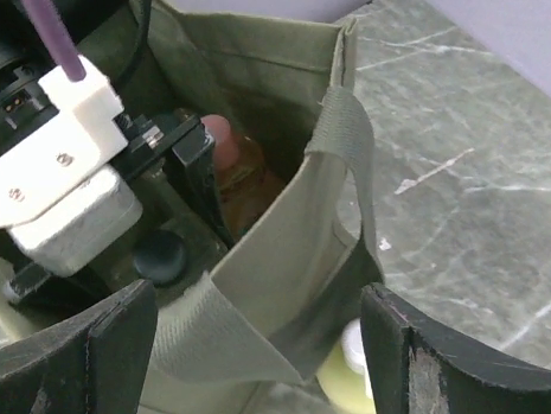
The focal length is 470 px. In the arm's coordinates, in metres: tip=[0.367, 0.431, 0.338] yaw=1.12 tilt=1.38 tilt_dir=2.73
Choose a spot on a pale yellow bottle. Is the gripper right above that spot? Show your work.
Pale yellow bottle: pixel (344, 376)
Going straight down, the gripper lands at: (326, 395)
Offset right in the image ≈ 0.015 m
Offset up in the image ≈ 0.011 m
Image right, in the arm's axes = (cos(yaw), sin(yaw)) = (cos(1.12), sin(1.12)) = (0.436, 0.900)
Image up, in the arm's axes = (-sin(yaw), cos(yaw)) = (-0.900, 0.436)
Move = offset right × image right + offset up × image up = 0.015 × (0.436, 0.900) + 0.011 × (-0.900, 0.436) = (-0.003, 0.018) m
Goal = tip + move = (0.367, 0.431) + (-0.003, 0.018) = (0.364, 0.449) m
Length of the move = √((-0.003)² + 0.018²) = 0.018 m
Lined up (within 0.02 m)? 0.018 < 0.02, so yes
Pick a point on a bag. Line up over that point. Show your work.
Bag: pixel (210, 56)
Going straight down, the gripper lands at: (326, 395)
Offset right in the image ≈ -0.055 m
Offset up in the image ≈ 0.196 m
Image right, in the arm's axes = (cos(yaw), sin(yaw)) = (cos(1.12), sin(1.12)) = (0.436, 0.900)
Image up, in the arm's axes = (-sin(yaw), cos(yaw)) = (-0.900, 0.436)
Move = offset right × image right + offset up × image up = -0.055 × (0.436, 0.900) + 0.196 × (-0.900, 0.436) = (-0.200, 0.036) m
Goal = tip + move = (0.367, 0.431) + (-0.200, 0.036) = (0.167, 0.467) m
Length of the move = √((-0.200)² + 0.036²) = 0.203 m
Lined up before moving (within 0.02 m)? 0.203 ≥ 0.02, so no
